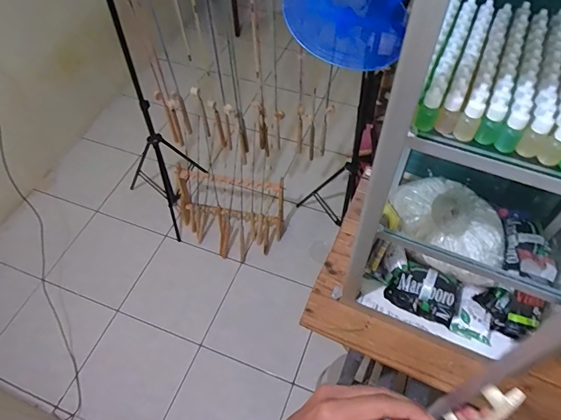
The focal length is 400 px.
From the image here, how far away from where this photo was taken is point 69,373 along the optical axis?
5.000 feet

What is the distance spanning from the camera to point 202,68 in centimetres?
130.0

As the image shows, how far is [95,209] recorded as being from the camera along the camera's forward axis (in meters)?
1.91

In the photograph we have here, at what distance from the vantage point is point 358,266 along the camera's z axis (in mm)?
708

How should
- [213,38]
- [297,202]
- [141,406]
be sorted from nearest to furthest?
[213,38] < [141,406] < [297,202]

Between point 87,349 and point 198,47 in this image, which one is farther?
point 87,349

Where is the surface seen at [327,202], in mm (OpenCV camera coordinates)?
(218, -35, 1868)

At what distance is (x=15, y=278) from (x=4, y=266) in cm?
8.5

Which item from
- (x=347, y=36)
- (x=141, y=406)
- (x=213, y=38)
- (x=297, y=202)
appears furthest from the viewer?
(x=297, y=202)

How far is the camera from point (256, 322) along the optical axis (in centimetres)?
162.9

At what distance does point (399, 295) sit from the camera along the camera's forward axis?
2.554ft

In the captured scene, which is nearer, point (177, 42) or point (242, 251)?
point (177, 42)

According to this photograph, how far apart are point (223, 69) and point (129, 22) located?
0.975 ft

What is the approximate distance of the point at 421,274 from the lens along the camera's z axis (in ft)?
2.50

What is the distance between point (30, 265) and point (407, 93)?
5.981 feet

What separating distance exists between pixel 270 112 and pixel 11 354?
1.36 meters

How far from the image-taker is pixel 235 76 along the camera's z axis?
1.31 meters

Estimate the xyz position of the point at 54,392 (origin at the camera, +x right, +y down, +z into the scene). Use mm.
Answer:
(-834, 674, 1487)

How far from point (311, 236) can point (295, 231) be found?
0.08 metres

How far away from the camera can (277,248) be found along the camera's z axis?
1.82 meters

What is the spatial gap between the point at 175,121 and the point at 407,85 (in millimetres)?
1213

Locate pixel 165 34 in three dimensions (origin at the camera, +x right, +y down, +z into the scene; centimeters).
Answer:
(-34.4, -52.5, 120.7)
